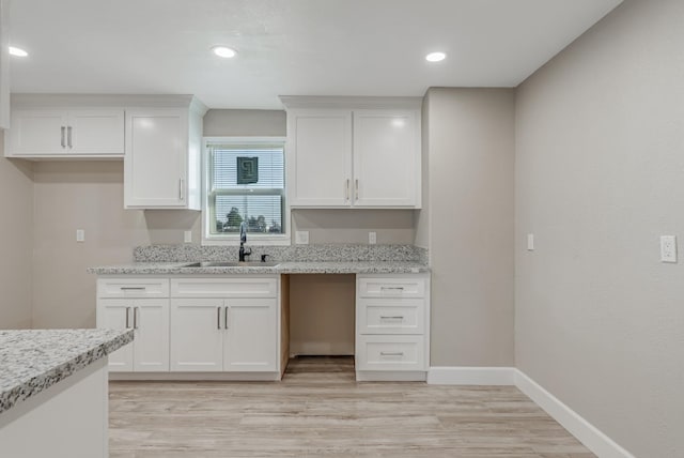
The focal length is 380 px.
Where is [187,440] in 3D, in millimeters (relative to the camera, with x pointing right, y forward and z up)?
(-908, 2258, -1241)

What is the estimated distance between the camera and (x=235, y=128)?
12.3 feet

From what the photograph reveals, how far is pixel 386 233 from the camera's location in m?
3.69

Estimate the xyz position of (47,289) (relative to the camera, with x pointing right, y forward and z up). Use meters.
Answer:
(-2.80, 3.65, -0.57)

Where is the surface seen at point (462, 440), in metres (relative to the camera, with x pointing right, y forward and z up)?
(0.71, 2.26, -1.24)

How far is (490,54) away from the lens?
2.53 meters

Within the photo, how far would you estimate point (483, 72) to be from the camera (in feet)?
9.20

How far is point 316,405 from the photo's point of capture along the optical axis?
270 centimetres

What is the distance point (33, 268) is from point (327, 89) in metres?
3.23

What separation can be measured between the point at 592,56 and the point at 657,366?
1.66 metres

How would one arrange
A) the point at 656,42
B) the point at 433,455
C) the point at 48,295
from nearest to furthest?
1. the point at 656,42
2. the point at 433,455
3. the point at 48,295

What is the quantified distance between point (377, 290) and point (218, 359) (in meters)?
1.37

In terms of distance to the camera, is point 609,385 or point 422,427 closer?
point 609,385

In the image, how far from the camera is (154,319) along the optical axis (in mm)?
3029

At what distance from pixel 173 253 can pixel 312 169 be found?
5.15ft

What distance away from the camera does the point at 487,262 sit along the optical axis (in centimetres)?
307

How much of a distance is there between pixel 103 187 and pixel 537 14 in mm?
3776

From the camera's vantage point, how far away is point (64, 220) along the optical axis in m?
3.66

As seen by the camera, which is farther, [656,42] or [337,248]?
[337,248]

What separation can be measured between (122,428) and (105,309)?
3.33ft

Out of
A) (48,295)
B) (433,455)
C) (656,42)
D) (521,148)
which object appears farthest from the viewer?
(48,295)

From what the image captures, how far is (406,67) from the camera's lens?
2748 millimetres

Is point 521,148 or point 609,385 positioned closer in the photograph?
point 609,385
